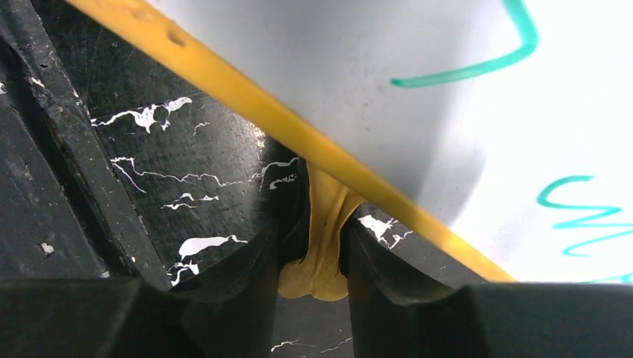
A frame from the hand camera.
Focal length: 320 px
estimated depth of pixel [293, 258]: 6.1 in
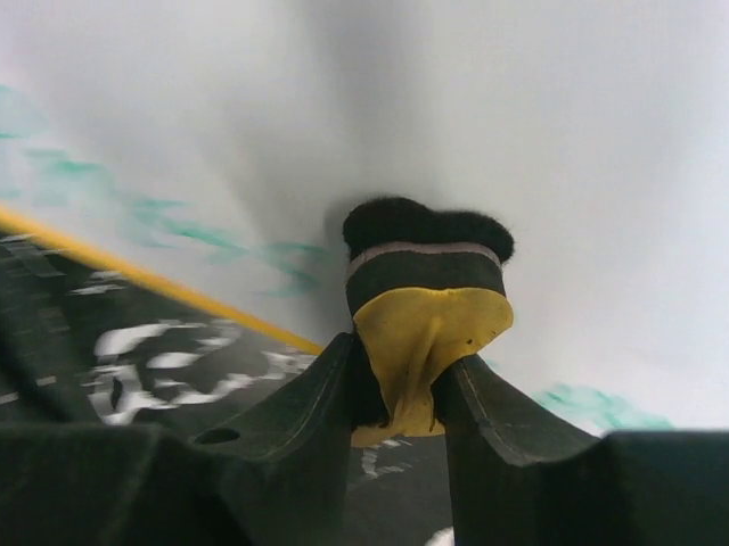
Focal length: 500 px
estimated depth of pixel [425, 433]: 5.2 in
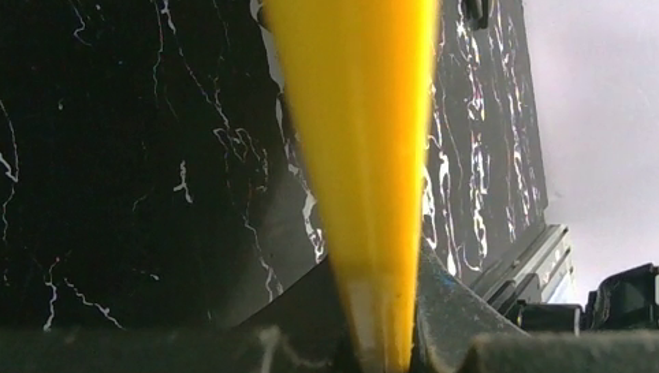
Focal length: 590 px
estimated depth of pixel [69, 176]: 7.5 in
